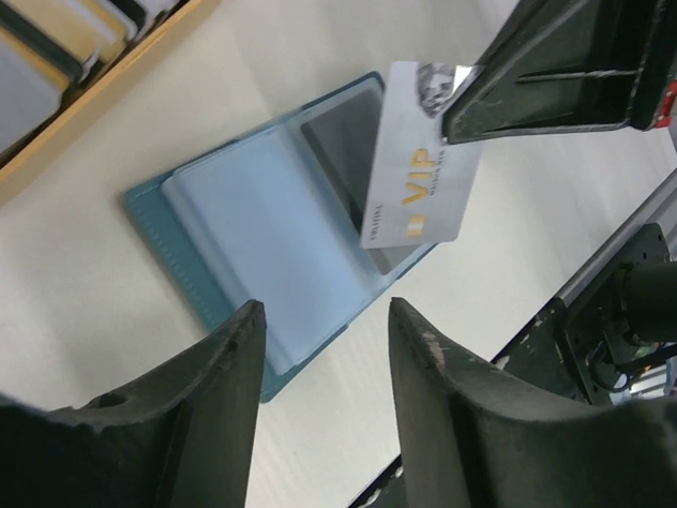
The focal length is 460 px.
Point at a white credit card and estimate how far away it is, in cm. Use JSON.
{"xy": [423, 169], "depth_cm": 20.9}
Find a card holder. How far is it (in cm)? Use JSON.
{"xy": [243, 218], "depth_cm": 19.9}
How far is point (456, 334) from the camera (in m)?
0.276
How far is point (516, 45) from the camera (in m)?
0.185
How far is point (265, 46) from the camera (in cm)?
22.8
